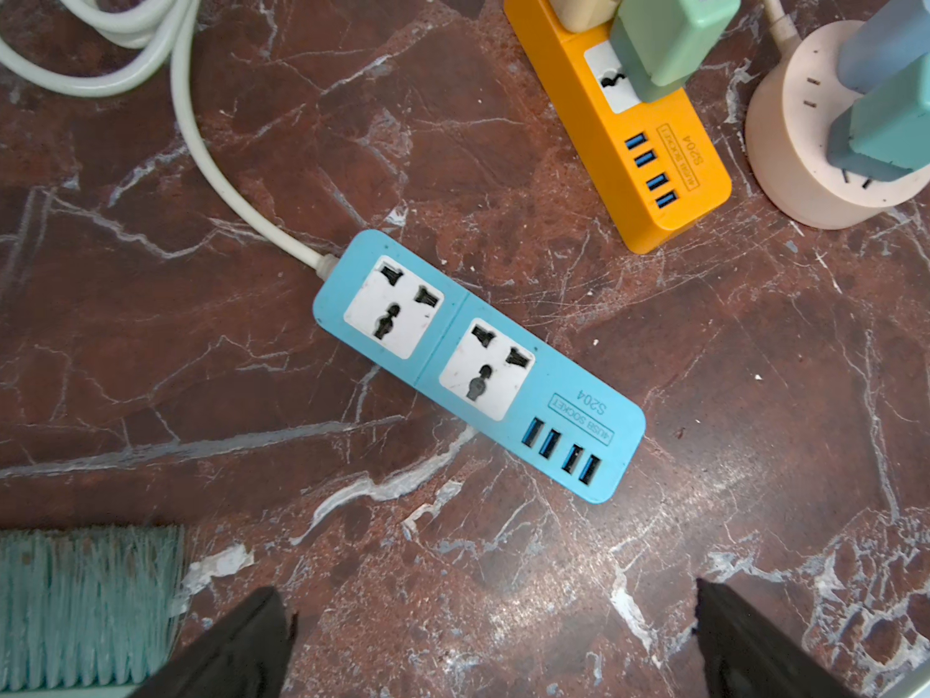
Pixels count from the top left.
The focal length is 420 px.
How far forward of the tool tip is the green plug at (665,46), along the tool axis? 16.0 cm
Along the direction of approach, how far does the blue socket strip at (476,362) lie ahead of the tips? 10.9 cm
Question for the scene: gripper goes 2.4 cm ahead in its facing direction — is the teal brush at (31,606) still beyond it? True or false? True
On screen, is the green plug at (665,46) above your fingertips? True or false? True
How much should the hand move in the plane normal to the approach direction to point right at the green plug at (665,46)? 7.7 cm right, 12.5 cm up
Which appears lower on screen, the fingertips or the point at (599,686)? The point at (599,686)
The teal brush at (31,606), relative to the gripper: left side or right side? Left
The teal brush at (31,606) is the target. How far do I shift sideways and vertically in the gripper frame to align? 19.7 cm left, 7.7 cm down
